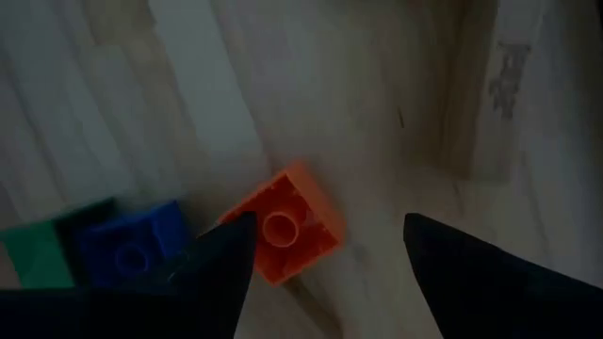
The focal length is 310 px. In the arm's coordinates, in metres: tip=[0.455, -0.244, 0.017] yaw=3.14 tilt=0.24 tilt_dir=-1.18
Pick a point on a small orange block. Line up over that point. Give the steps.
Small orange block: at (300, 221)
Going straight down, the gripper lands at: (333, 223)
Error right in the image ~ -0.011 m
Error up in the image ~ 0.003 m
Image right, in the arm's axes = (cos(yaw), sin(yaw)) = (cos(3.14), sin(3.14)) = (-1.000, 0.002)
Image up, in the arm's axes = (-sin(yaw), cos(yaw)) = (-0.002, -1.000)
Move = error right * image right + error up * image up = -0.011 * (-1.000, 0.002) + 0.003 * (-0.002, -1.000) = (0.011, -0.003) m
Goal = tip + move = (0.455, -0.244) + (0.011, -0.003) = (0.466, -0.247) m
Length of the move = sqrt(0.011**2 + (-0.003)**2) = 0.011 m
Lined up before the move (within 0.02 m)? 0.011 < 0.02, so yes
